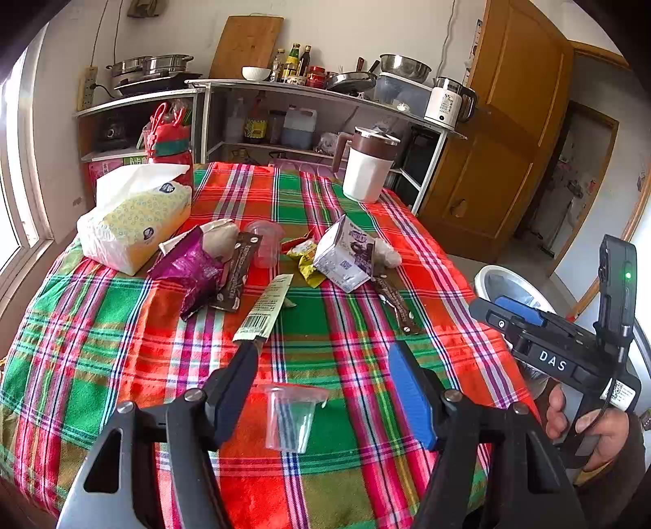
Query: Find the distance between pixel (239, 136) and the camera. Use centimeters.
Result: 106.3 centimeters.
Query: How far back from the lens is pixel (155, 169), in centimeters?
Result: 23.1 centimeters.
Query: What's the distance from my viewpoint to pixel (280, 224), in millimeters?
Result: 341 millimeters.
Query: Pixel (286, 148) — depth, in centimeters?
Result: 113.8 centimeters.
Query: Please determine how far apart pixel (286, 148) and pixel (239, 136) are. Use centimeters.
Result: 25.4 centimeters.
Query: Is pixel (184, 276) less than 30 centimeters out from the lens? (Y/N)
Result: Y.
